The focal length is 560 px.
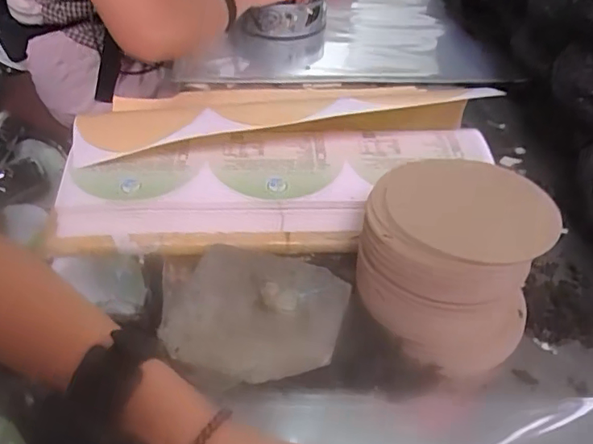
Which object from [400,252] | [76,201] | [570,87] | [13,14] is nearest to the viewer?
[400,252]

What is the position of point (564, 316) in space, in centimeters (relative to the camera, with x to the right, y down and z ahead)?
(25.7, 9.1, 55.1)

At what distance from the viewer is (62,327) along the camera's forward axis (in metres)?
0.332

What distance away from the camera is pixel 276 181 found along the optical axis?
1.983 feet

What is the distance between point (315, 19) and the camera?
3.358ft

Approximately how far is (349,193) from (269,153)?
0.362 ft

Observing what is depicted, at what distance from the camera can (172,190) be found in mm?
589

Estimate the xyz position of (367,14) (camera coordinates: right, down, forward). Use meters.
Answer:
(0.142, -0.417, 1.136)

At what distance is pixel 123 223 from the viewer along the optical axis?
57.6 centimetres

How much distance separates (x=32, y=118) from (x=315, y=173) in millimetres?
880

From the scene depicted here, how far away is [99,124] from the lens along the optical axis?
102.6 cm

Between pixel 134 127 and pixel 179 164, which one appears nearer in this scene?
pixel 179 164

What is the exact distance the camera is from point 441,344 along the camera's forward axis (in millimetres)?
474

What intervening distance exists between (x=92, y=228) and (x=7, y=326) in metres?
0.260

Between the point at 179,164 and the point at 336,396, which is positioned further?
the point at 179,164

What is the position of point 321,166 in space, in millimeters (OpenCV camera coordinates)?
(28, -62, 626)

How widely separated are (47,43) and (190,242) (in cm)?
63.9

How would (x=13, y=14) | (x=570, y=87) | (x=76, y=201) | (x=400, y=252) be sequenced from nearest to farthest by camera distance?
(x=400, y=252) < (x=76, y=201) < (x=570, y=87) < (x=13, y=14)

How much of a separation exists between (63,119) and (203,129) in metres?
0.580

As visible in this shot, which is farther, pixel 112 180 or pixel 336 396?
pixel 112 180

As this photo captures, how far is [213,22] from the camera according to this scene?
0.944m

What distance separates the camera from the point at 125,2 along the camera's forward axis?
78.0 centimetres

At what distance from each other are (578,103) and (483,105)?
148 mm
